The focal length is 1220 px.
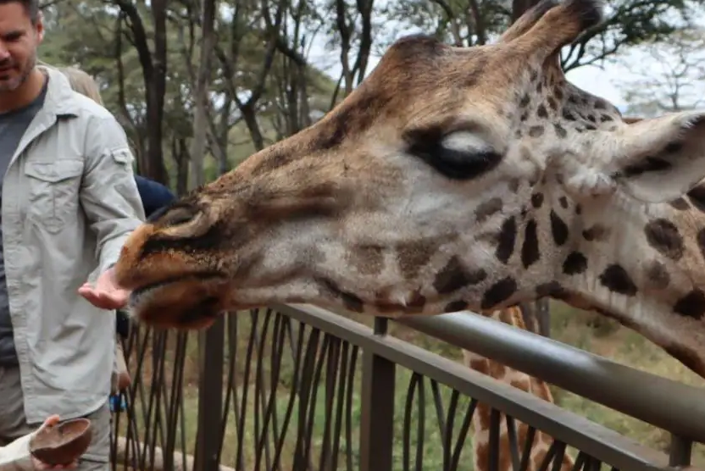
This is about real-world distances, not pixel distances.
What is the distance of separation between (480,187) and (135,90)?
21.8 meters

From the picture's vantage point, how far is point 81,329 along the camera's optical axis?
110 inches

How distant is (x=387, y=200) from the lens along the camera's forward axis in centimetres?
208

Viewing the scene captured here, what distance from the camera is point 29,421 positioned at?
275 centimetres

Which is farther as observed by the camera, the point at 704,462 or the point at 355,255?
the point at 704,462

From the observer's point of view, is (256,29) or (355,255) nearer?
(355,255)

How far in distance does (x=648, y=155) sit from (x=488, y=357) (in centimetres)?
39

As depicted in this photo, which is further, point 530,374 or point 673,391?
point 530,374

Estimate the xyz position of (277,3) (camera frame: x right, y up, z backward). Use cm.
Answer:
(-122, 369, -1979)

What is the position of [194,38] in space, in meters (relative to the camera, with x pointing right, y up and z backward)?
(-2.65, 3.27, -20.44)

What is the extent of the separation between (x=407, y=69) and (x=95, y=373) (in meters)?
1.13

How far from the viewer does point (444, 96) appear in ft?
6.85

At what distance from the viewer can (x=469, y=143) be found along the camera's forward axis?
2.03m

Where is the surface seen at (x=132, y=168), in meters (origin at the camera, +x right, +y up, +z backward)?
(-0.54, 0.16, -2.95)

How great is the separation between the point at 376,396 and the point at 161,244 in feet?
1.93

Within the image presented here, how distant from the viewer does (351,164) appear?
2101 mm

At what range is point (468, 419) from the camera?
6.94 feet

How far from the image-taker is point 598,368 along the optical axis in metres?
1.68

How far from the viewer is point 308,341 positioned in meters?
2.75

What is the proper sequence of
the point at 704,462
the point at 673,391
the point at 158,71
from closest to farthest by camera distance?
the point at 673,391 → the point at 704,462 → the point at 158,71

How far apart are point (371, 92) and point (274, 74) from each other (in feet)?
66.6

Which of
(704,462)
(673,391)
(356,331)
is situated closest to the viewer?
(673,391)

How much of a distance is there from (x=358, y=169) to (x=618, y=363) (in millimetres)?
594
